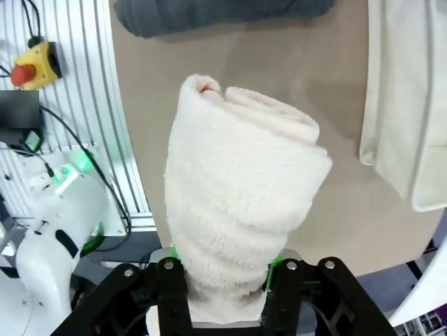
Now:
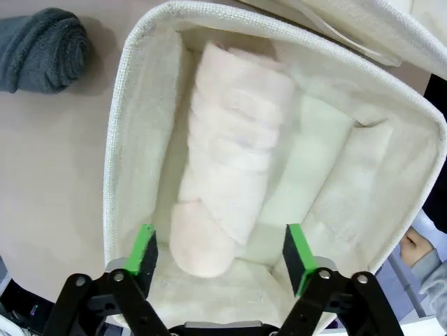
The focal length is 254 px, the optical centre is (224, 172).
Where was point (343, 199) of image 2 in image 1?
out of view
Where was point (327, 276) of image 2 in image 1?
on the gripper
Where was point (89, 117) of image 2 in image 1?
[319, 45]
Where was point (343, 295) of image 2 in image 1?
on the gripper
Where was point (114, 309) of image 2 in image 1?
on the gripper
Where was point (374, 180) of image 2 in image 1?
out of view
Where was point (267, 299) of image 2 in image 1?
out of view
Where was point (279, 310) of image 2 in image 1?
out of view
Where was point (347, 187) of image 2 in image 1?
out of view
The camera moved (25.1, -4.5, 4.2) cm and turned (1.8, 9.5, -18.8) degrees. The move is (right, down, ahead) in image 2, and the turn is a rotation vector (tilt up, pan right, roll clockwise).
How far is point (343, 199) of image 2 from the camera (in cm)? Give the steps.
In image 1: out of view, so can't triangulate
Depth by eye ≈ 25.5 cm
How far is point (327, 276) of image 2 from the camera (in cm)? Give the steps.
In image 1: it moves with the camera, so can't triangulate
Depth by eye ≈ 9.6 cm
